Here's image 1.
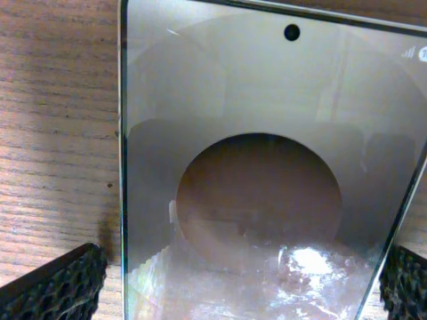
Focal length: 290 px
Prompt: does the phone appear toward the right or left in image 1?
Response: right

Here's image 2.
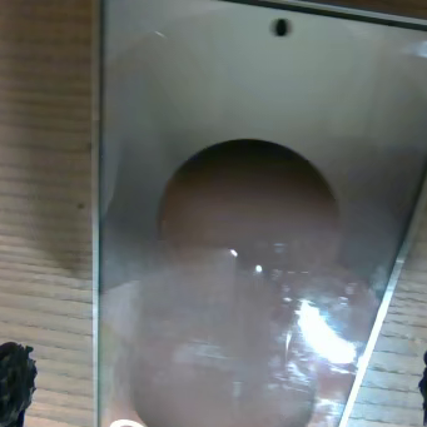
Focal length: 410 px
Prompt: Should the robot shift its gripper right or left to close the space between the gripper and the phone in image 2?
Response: right

